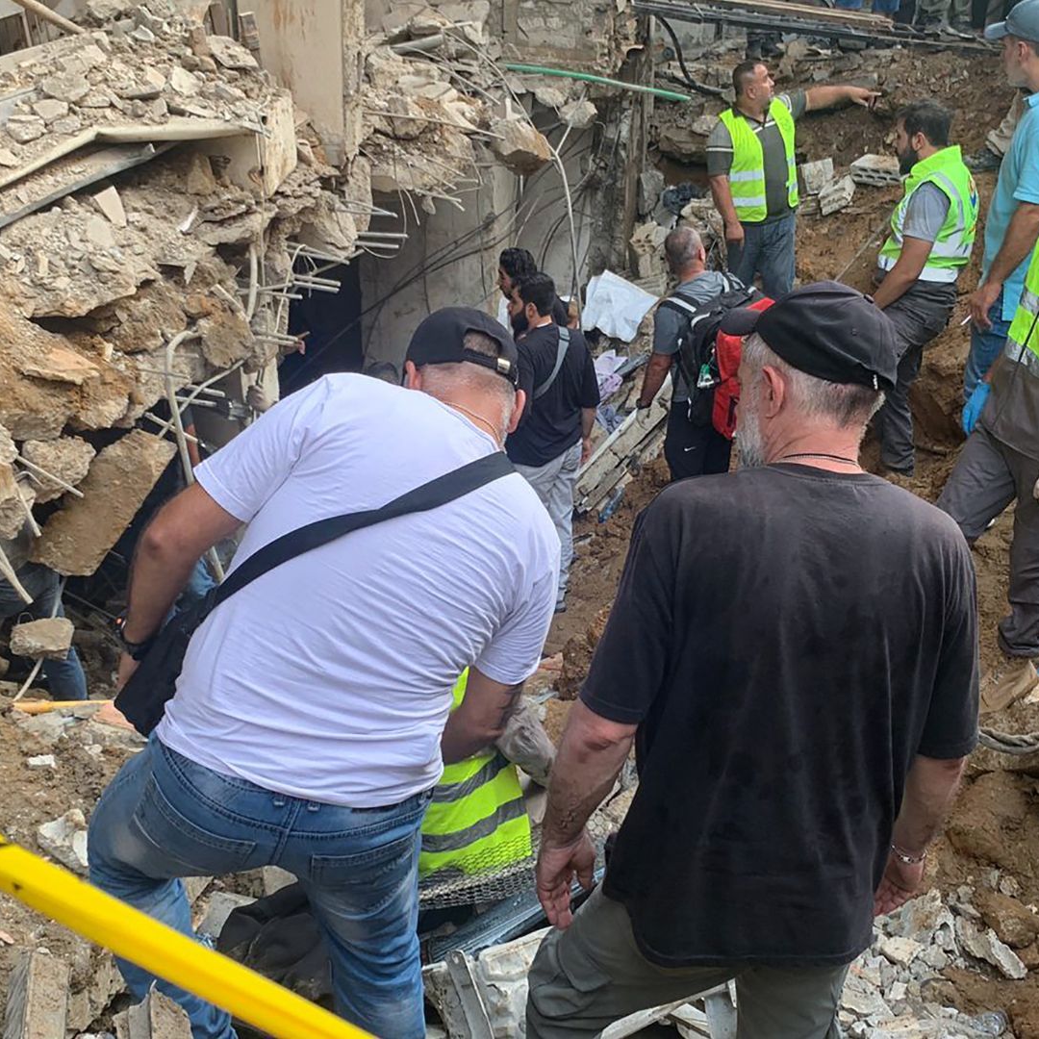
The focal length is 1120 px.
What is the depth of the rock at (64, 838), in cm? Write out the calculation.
Opposite edges: (79, 808), (79, 875)
Real size: about 18.9 cm
Size in the image = 875 - 808 = 67 px
Distance from the camera = focal length * real size / size in the image = 1120 * 18.9 / 67 = 315.9 cm
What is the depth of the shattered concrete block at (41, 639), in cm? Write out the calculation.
Opposite edges: (9, 641), (72, 637)
Real size: about 23.8 cm
Size in the image = sqrt((72 - 9)^2 + (641 - 637)^2) = 63 px
Distance from the camera = focal length * real size / size in the image = 1120 * 23.8 / 63 = 423.1 cm
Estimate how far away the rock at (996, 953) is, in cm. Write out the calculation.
Opposite edges: (956, 927), (1027, 973)
Real size: about 24.7 cm
Size in the image = sqrt((1027 - 956)^2 + (973 - 927)^2) = 85 px
Distance from the camera = focal length * real size / size in the image = 1120 * 24.7 / 85 = 325.5 cm
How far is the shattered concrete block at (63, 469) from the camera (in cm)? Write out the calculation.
Opposite edges: (21, 452), (96, 452)
Real size: about 28.4 cm
Size in the image = 96 - 21 = 75 px
Distance from the camera = focal length * real size / size in the image = 1120 * 28.4 / 75 = 424.1 cm
